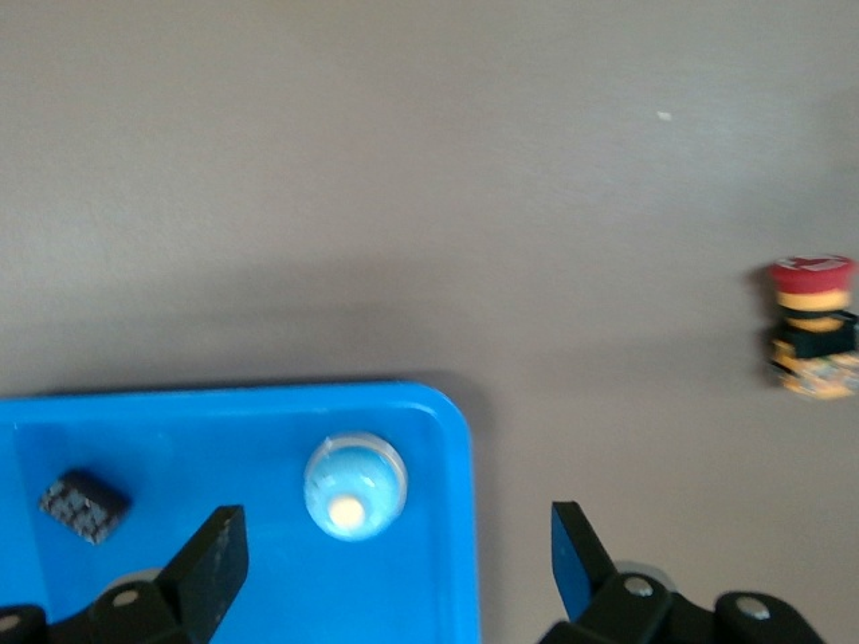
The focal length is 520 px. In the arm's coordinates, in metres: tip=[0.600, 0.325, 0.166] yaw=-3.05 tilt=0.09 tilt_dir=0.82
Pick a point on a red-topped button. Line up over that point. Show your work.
Red-topped button: pixel (803, 274)
Going straight down, the gripper lands at: (428, 386)
Error right in the image: about 0.206 m
Error up in the image: about 0.062 m
Image right, in the arm's axes = (cos(yaw), sin(yaw)) = (cos(-3.05), sin(-3.05)) = (-0.996, -0.091)
Image up, in the arm's axes = (-sin(yaw), cos(yaw)) = (0.091, -0.996)
Move = error right * image right + error up * image up = 0.206 * (-0.996, -0.091) + 0.062 * (0.091, -0.996) = (-0.200, -0.080) m
Goal = tip + move = (0.600, 0.325) + (-0.200, -0.080) = (0.400, 0.245) m
Distance to move = sqrt((-0.200)^2 + (-0.080)^2) = 0.215 m
Lined up to begin with (within 0.02 m)? 0.215 >= 0.02, so no
